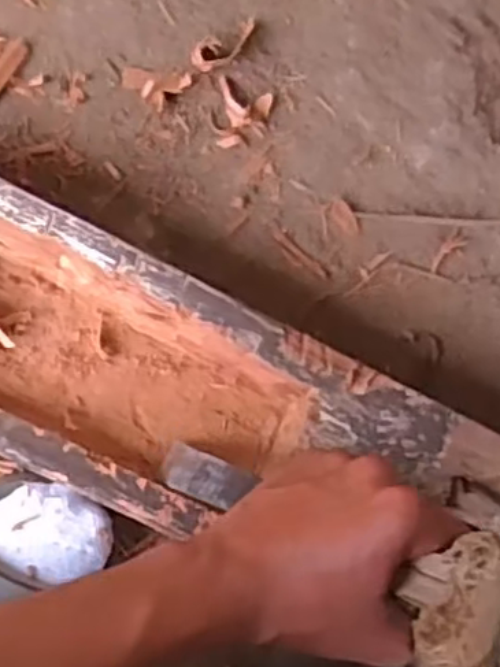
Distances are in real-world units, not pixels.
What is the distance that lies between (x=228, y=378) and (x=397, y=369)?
125 millimetres

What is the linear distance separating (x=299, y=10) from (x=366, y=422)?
0.873ft

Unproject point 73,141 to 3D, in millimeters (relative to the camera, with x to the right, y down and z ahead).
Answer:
(-109, -118, 522)

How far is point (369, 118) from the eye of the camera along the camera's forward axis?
559 mm

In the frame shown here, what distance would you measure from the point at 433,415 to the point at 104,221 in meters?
0.231

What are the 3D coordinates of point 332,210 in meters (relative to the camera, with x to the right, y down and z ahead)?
(0.051, -0.078, 0.552)

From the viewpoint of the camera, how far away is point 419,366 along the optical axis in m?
0.570

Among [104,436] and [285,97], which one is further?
[285,97]

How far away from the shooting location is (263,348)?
1.607 feet

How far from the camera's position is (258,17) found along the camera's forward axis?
55.2 centimetres

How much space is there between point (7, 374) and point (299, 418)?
0.170 meters

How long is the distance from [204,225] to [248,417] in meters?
0.123

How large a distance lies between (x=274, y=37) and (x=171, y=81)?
0.076 m

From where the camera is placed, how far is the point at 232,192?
53.8 cm

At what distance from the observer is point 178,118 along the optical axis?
0.535 metres

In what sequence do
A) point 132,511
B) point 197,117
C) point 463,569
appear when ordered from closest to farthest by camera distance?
1. point 463,569
2. point 132,511
3. point 197,117

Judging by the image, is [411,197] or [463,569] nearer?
[463,569]

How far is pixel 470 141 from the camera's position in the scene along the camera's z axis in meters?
0.579

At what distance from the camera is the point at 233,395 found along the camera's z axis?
511 mm

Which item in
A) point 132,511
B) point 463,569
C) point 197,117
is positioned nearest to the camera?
point 463,569

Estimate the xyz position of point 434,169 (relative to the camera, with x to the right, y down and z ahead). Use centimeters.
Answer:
(11.9, -10.7, 57.3)

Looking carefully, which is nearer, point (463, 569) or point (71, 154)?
point (463, 569)

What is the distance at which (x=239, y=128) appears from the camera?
0.538 m
